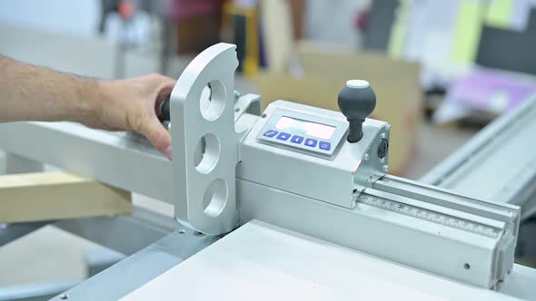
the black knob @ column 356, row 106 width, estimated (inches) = 1.6
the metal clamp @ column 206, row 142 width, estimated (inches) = 3.0
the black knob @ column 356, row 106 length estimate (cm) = 7.1
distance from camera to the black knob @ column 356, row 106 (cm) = 116.3
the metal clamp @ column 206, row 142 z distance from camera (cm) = 121.5
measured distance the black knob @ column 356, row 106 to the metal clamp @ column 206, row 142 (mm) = 185
